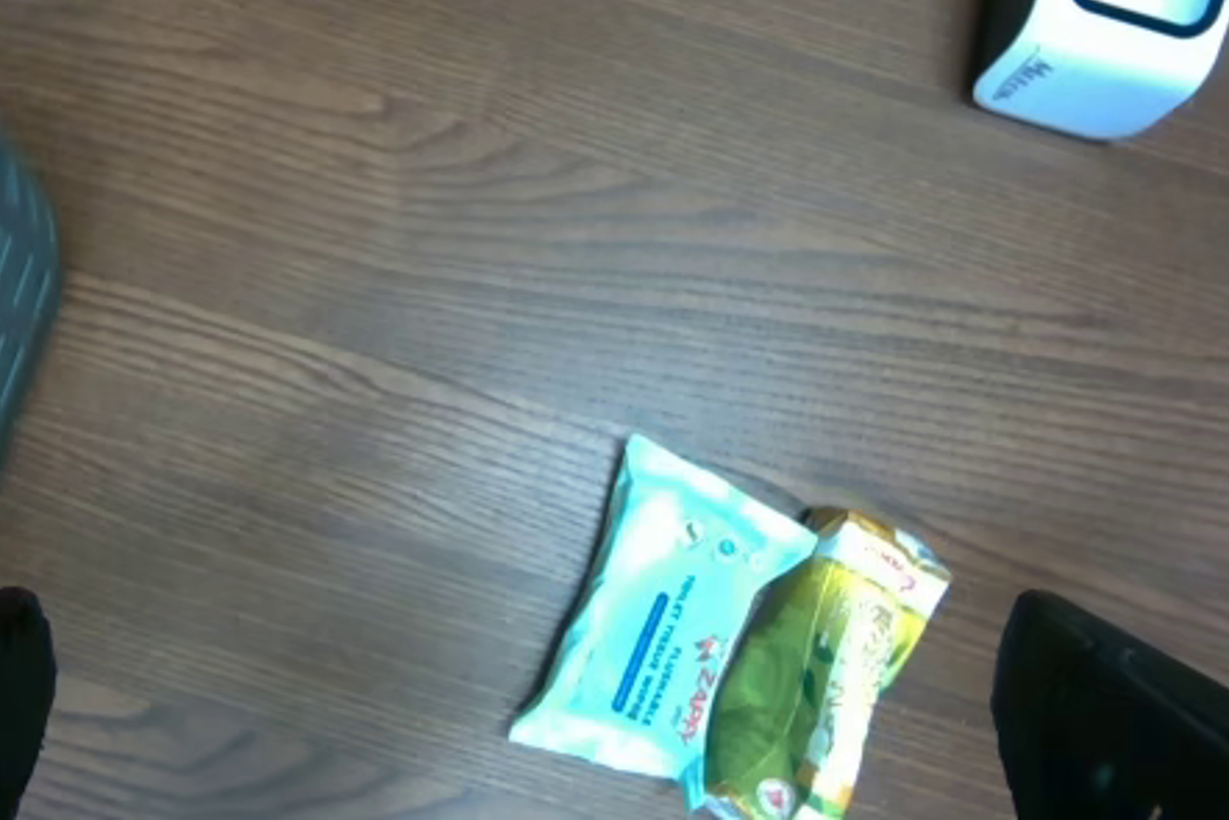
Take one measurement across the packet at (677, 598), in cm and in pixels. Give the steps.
Real span ≈ 12.3 cm
Edge pixels: (610, 765), (725, 481)
Apparent span = √((725 − 610)² + (765 − 481)²) = 306 px
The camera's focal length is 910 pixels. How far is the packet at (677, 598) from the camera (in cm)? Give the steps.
Distance from the camera = focal length × real span / apparent span = 910 × 12.3 / 306 = 36.6 cm
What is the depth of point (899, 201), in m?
0.44
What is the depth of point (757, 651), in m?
0.36
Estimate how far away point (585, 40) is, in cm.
44.6
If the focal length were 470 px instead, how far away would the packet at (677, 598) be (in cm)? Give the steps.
Distance from the camera = focal length × real span / apparent span = 470 × 12.3 / 306 = 18.9 cm
